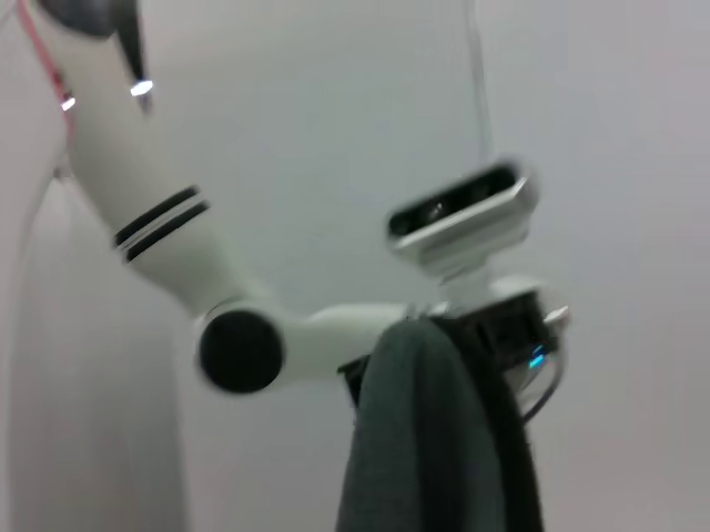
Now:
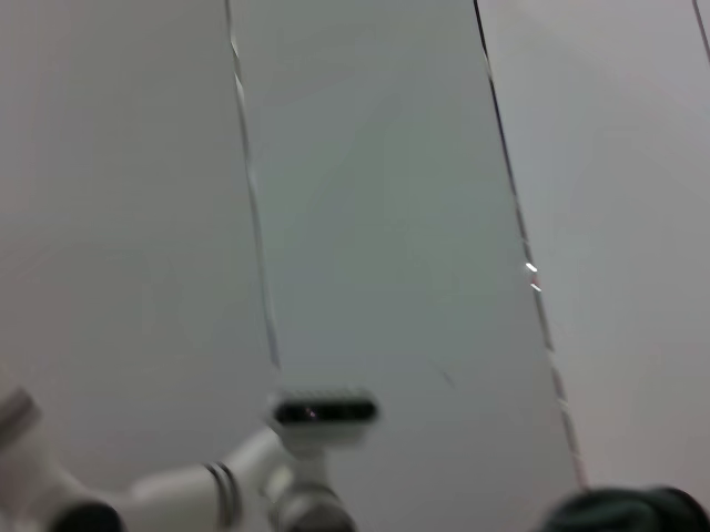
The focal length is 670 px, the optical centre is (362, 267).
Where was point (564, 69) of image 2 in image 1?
out of view
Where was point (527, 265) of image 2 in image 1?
out of view
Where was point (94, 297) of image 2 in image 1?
[297, 130]
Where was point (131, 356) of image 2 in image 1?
[338, 188]
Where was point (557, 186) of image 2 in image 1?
out of view
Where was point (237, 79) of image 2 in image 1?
out of view
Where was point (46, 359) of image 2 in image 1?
[259, 195]
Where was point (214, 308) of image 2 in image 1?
[419, 131]
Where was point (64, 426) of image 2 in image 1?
[283, 259]
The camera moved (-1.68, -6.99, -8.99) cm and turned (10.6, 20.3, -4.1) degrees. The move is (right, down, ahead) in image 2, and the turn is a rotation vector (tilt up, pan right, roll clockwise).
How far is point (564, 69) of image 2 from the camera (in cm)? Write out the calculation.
In image 1: out of view, so can't triangulate
Depth: about 90.7 cm
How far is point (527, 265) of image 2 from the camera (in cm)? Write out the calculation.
In image 1: out of view, so can't triangulate
Depth: about 95.1 cm
